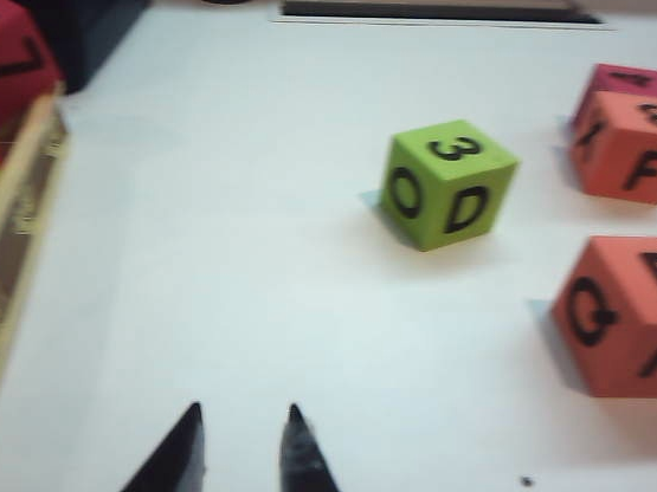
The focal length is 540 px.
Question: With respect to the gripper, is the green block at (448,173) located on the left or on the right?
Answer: right

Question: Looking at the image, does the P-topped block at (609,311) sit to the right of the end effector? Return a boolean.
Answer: true

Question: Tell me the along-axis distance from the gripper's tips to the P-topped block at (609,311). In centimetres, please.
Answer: 11.5 cm

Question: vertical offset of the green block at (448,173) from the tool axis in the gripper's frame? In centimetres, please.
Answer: 3.7 cm down

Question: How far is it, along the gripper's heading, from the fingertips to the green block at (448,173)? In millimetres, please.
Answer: 185 mm

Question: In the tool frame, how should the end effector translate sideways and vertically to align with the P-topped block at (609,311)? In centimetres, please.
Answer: 14.0 cm right; 6.9 cm down

